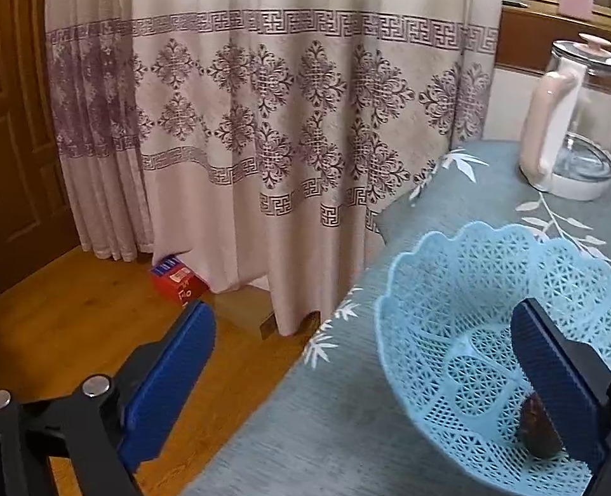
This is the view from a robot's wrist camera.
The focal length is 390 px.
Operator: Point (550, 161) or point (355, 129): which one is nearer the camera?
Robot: point (550, 161)
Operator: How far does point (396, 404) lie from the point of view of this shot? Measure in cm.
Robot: 22.8 cm
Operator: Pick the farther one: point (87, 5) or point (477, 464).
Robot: point (87, 5)
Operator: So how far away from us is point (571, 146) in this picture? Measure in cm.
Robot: 42.6 cm
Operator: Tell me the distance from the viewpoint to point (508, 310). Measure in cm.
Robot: 27.1 cm
